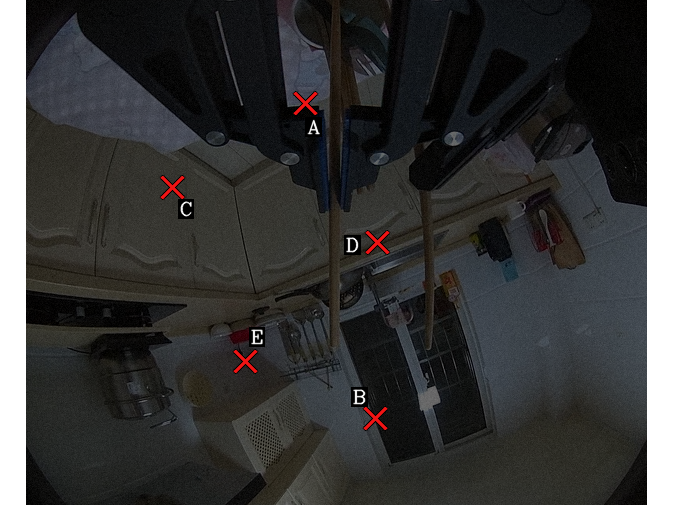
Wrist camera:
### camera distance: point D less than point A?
No

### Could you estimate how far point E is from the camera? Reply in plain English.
About 164.3 cm.

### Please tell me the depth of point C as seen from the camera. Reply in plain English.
Roughly 78.3 cm.

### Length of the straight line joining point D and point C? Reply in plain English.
About 91.6 cm apart.

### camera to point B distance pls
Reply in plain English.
I'd say 151.7 cm.

